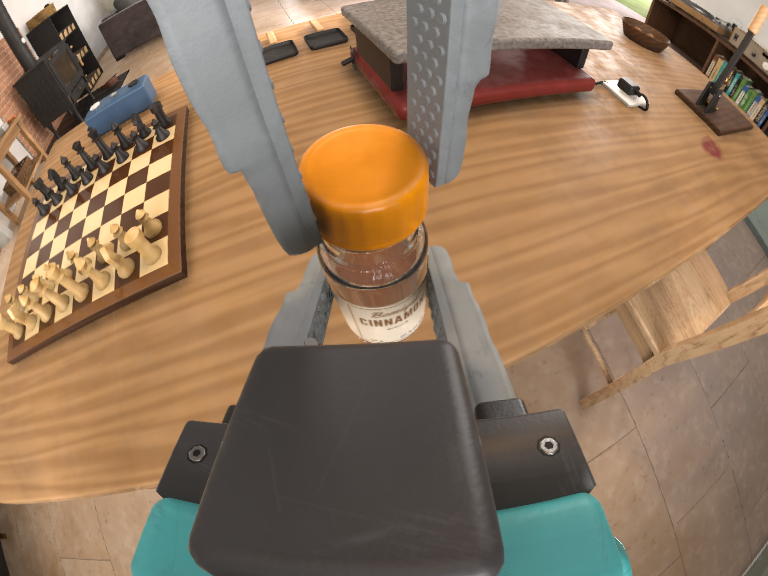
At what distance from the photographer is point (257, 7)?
2.841 metres

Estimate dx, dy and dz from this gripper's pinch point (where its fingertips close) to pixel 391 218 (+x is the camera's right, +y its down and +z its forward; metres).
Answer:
(0.004, -0.007, -0.078)

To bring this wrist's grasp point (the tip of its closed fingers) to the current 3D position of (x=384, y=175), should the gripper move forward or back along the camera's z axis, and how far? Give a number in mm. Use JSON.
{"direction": "back", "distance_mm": 78}

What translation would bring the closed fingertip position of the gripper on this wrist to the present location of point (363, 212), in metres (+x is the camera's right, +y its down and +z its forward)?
(-0.003, -0.008, -0.082)

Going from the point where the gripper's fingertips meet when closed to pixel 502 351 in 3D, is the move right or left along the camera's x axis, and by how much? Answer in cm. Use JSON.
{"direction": "right", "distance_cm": 11.4}

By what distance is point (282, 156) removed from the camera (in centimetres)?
6.6

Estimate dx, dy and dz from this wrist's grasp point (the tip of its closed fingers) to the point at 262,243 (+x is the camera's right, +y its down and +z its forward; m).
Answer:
(-0.137, -0.040, 0.209)

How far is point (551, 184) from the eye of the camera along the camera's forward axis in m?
0.398

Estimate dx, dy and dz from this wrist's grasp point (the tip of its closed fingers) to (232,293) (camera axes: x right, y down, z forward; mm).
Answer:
(-162, 17, 182)

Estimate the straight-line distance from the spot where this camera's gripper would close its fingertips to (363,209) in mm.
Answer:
83

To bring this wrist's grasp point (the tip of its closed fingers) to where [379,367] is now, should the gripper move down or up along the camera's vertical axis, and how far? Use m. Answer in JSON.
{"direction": "down", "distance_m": 0.022}

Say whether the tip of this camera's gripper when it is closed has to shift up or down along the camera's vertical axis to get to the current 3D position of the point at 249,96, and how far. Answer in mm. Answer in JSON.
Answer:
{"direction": "up", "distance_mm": 21}

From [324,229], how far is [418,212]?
28mm

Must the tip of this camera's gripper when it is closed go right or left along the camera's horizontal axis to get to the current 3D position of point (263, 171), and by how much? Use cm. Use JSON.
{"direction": "left", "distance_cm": 2.2}

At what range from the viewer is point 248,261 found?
36.8 cm

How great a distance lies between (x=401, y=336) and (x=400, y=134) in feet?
0.331

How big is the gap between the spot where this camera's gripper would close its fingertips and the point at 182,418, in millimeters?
276

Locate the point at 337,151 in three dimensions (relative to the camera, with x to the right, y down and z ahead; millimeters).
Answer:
(-14, -40, 96)

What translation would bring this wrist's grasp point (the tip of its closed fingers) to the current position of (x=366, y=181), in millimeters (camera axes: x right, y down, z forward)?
(-2, -17, -79)
